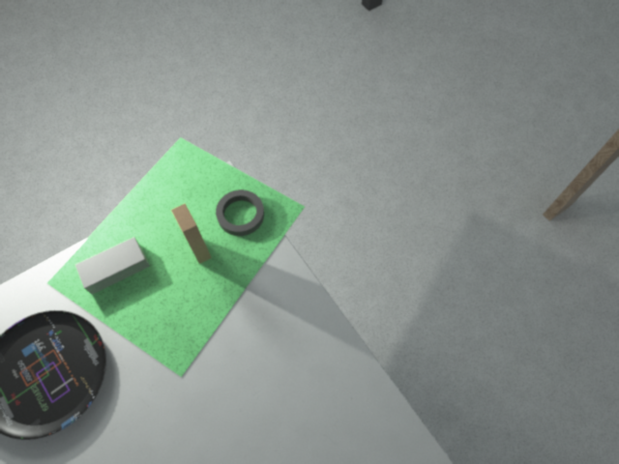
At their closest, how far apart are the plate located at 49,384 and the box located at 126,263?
49 mm
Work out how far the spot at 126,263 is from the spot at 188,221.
195 mm
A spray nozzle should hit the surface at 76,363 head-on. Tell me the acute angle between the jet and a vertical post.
0°
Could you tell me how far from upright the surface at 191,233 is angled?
1°
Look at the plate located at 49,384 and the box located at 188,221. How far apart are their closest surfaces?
238 mm
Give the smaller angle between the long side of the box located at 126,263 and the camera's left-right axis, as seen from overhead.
30°
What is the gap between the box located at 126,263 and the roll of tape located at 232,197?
173 mm
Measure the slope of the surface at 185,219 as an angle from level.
0°
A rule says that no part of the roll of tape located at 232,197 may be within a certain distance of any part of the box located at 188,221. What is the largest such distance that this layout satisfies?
50 mm
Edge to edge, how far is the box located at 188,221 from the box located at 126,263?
93 mm
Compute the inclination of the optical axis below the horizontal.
64°
